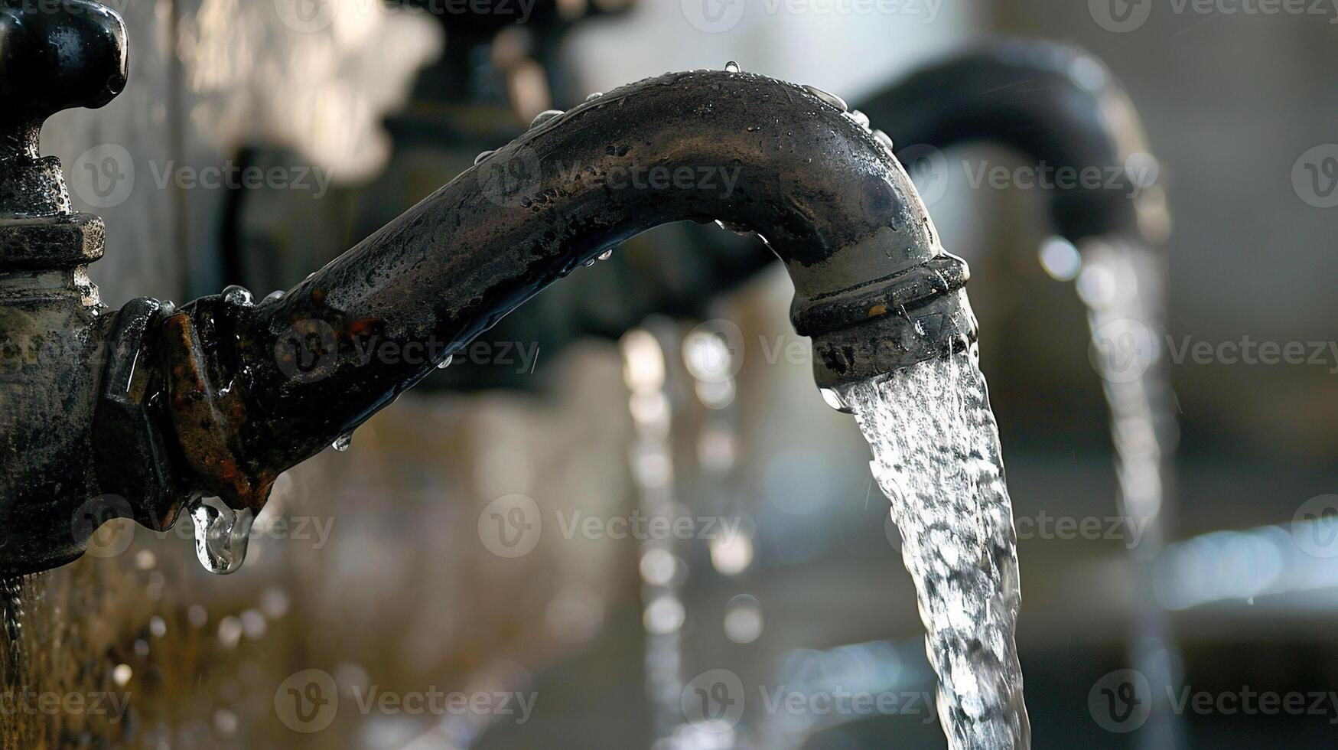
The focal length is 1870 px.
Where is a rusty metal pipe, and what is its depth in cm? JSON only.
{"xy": [557, 232], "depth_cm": 34.5}
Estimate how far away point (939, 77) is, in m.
0.500
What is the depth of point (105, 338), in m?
0.349
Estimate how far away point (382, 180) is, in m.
0.512
